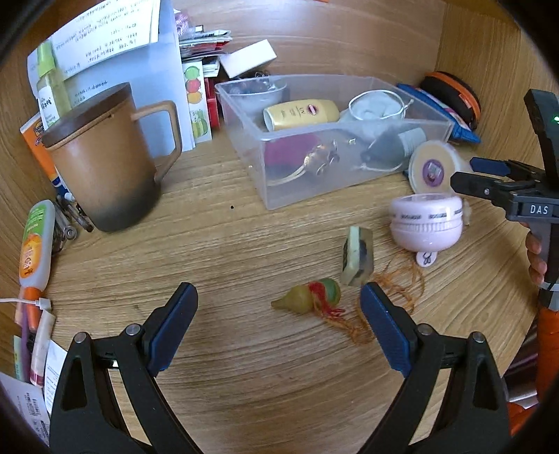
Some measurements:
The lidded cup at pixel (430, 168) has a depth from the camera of 7 in.
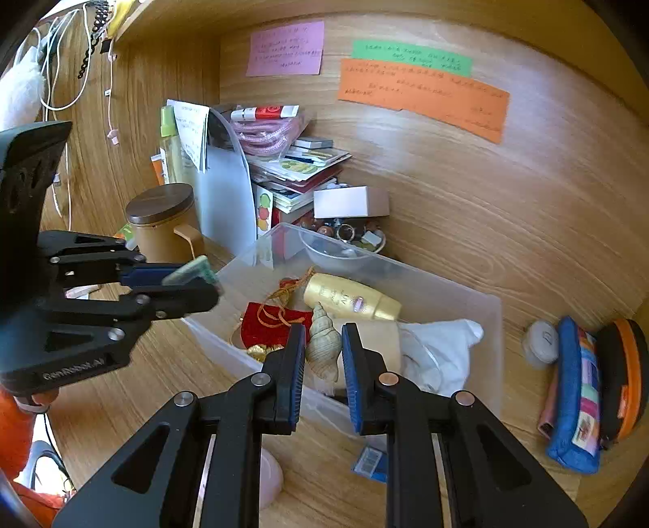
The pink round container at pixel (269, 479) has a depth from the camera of 5 in.
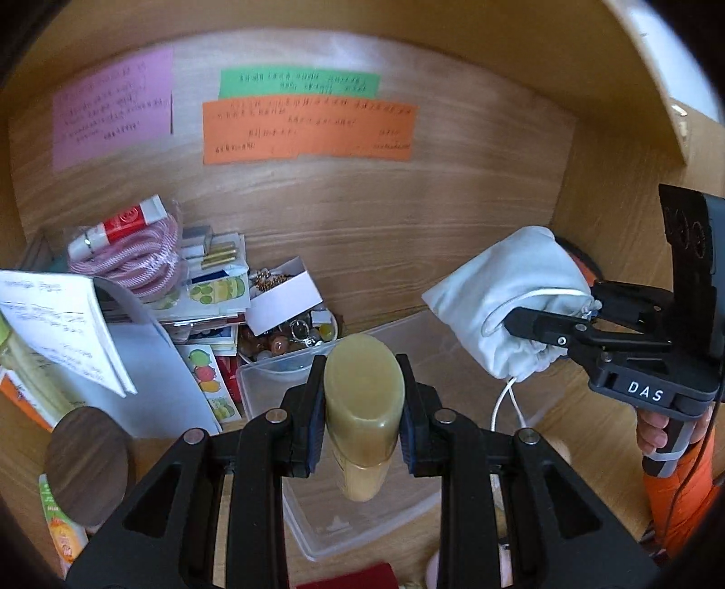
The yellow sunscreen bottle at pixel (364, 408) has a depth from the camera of 3 in.
